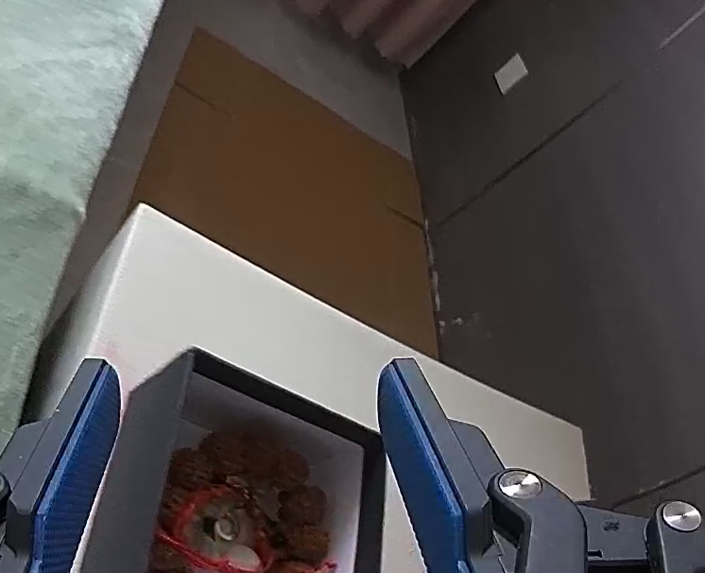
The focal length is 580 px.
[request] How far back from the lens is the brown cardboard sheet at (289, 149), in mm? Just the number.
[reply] 1166
